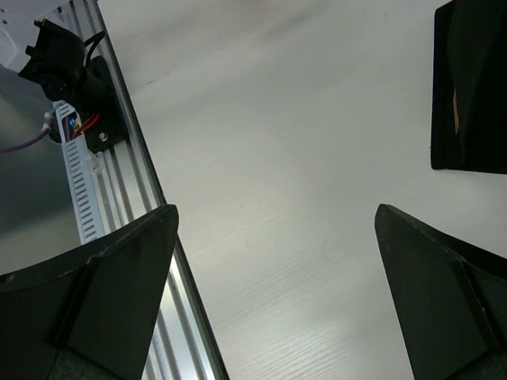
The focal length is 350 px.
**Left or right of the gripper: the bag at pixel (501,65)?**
Right.

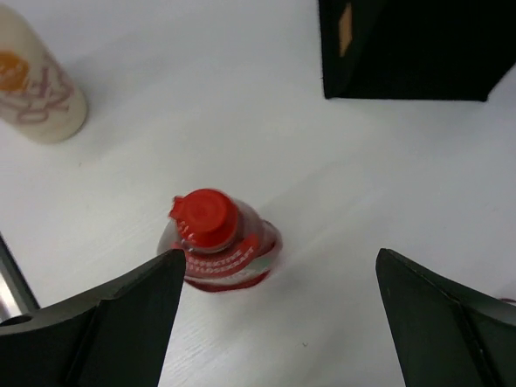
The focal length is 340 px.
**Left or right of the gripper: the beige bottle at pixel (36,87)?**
Left.

